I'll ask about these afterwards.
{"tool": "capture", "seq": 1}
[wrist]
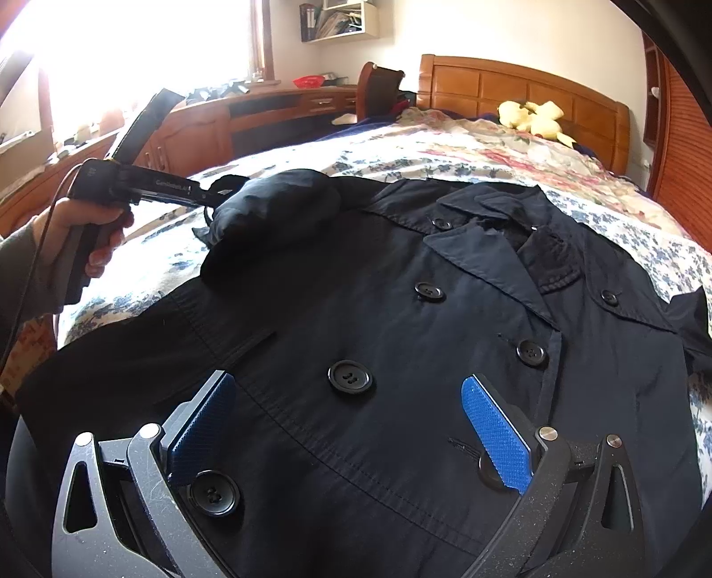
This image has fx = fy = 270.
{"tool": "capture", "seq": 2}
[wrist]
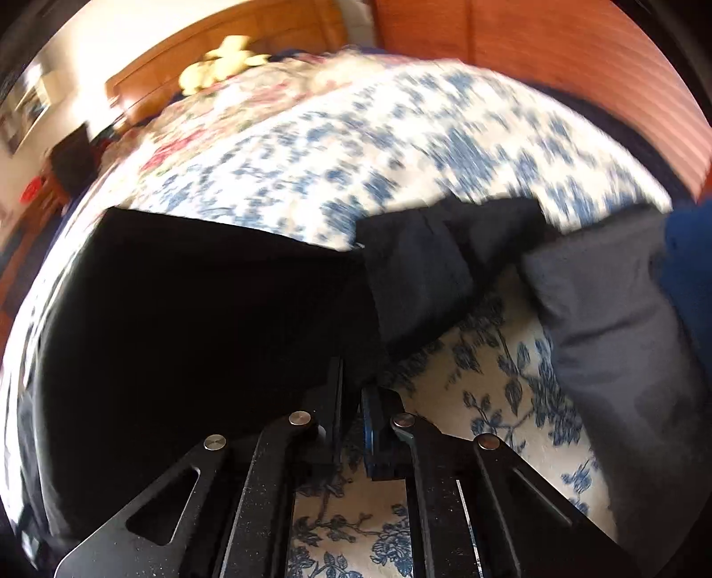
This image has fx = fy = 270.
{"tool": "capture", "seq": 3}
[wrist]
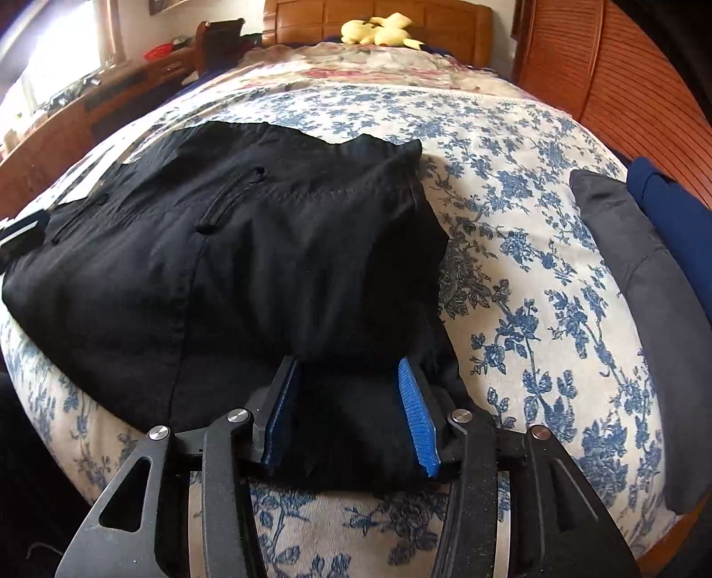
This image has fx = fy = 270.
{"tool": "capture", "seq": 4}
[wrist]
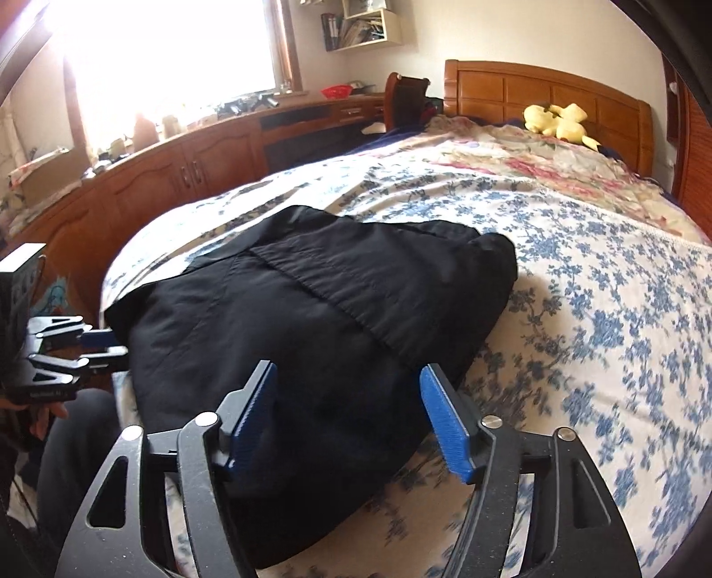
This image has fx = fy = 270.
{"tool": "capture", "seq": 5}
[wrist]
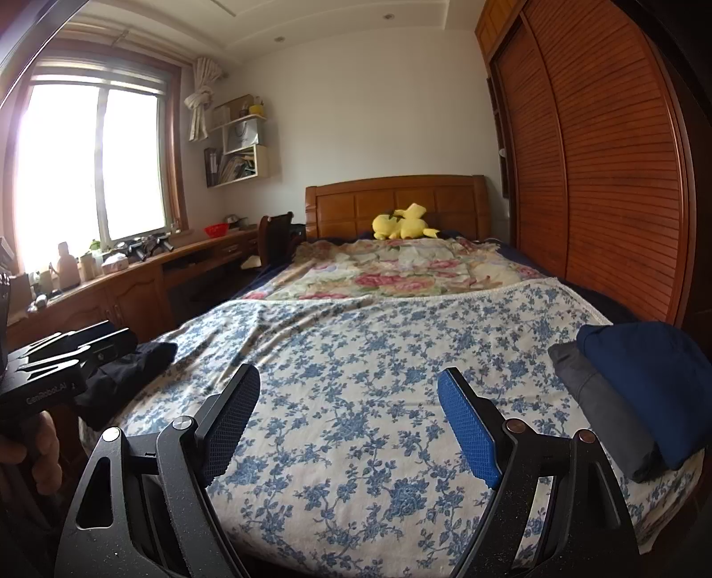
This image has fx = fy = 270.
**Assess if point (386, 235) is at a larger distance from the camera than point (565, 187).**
yes

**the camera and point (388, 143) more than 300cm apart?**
no

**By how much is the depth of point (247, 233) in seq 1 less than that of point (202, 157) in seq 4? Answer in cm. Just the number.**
70.9

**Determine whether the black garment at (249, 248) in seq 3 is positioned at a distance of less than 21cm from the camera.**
yes

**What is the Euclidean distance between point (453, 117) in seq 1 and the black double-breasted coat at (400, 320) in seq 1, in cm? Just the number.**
159.3

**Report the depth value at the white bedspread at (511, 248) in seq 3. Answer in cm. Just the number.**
20.0

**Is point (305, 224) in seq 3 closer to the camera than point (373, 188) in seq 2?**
yes

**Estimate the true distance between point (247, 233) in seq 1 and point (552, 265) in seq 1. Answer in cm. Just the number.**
30.1

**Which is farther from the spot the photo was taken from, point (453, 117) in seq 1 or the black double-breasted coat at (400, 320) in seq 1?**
point (453, 117) in seq 1

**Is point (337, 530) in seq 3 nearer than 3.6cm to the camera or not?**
no

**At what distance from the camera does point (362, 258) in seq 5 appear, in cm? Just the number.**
166.7

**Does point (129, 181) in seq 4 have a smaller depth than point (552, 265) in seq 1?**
no

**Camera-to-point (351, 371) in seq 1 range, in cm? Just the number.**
14.6

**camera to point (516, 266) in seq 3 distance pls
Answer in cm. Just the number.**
18.6

